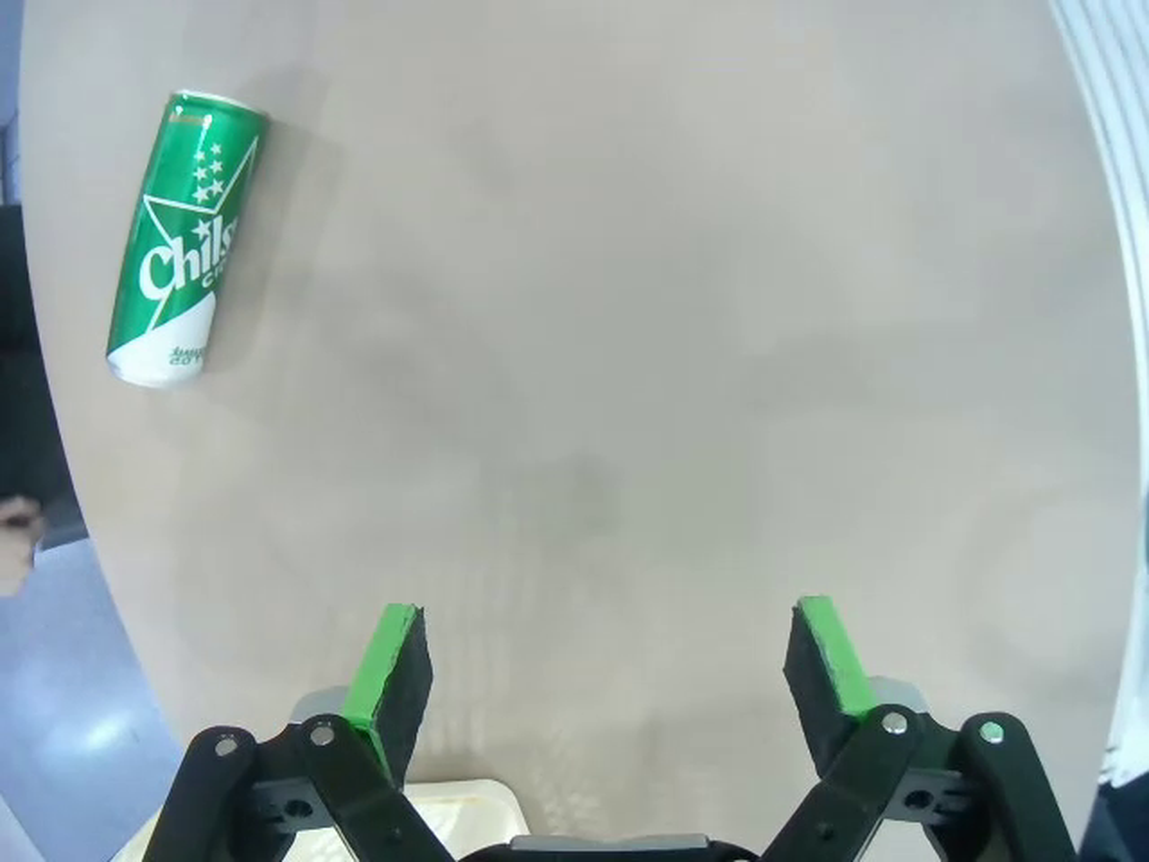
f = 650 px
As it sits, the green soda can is 2 inches tall.
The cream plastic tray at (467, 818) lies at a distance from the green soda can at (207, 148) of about 13 inches.
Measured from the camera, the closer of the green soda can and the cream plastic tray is the green soda can.
